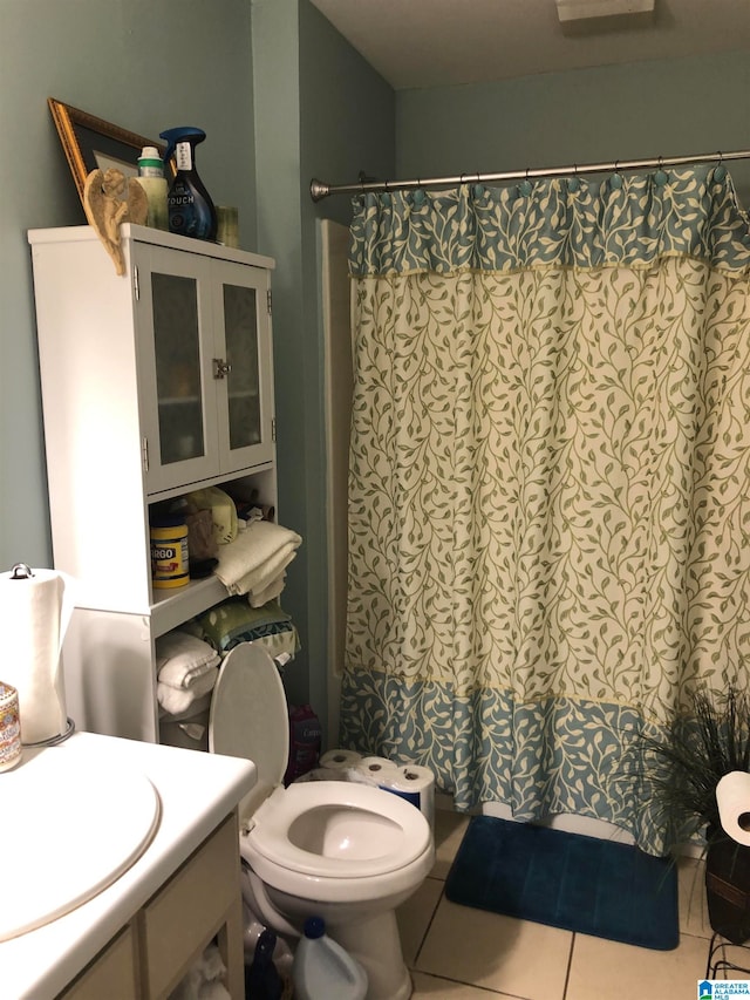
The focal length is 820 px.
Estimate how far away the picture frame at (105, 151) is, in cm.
159.2
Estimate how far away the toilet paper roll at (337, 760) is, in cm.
238.9
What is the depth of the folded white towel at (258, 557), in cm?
186.6
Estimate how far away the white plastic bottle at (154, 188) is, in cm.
158.7
